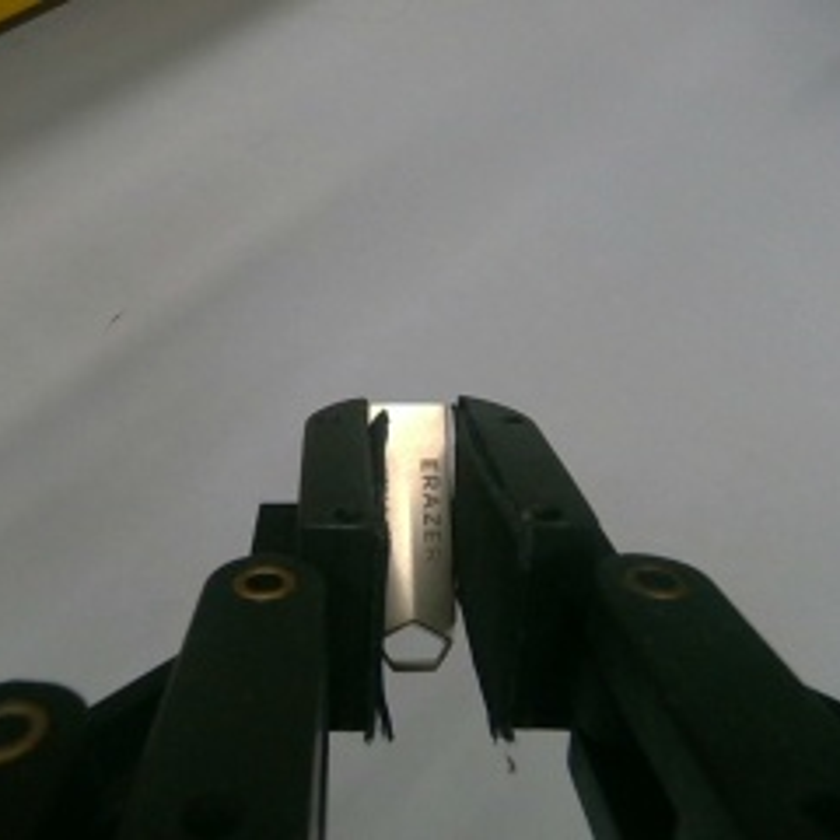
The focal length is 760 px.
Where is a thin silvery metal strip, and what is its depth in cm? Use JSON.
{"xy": [418, 446], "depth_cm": 9.5}
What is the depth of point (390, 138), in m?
0.232
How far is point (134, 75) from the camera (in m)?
0.237
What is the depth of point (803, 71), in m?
0.261
